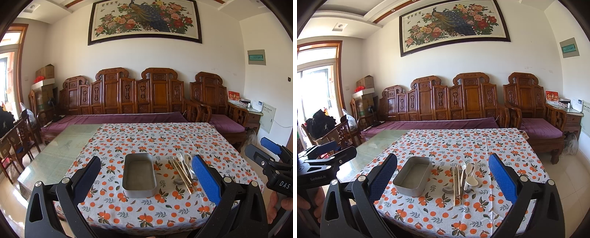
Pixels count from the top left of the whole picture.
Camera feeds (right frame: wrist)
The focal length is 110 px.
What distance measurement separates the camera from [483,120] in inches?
53.51

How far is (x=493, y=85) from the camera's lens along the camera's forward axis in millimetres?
1369

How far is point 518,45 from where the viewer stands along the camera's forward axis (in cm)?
108.1

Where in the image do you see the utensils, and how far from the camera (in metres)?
[461,178], 0.425 metres

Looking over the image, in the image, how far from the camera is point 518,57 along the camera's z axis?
115.1 cm

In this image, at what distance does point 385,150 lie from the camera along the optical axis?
28.40 inches

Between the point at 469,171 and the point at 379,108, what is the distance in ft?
7.082

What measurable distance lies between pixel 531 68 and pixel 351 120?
10.118 ft

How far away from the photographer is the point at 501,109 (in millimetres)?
1072

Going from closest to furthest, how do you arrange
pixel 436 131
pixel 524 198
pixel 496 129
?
pixel 524 198
pixel 496 129
pixel 436 131

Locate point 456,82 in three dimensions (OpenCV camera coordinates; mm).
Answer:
(199, -576, 1519)

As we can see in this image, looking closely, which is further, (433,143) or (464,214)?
(433,143)

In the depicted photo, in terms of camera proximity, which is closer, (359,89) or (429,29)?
(429,29)

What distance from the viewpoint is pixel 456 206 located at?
307 millimetres

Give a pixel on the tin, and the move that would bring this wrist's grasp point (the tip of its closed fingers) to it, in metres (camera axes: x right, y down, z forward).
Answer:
[412, 175], offset (-0.146, 0.211, 0.349)

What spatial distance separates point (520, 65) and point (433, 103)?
144.4 centimetres

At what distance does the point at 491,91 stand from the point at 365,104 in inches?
84.60

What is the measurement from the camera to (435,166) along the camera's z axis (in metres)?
0.535

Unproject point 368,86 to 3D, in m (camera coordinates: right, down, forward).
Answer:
(-1.509, -0.763, 1.850)
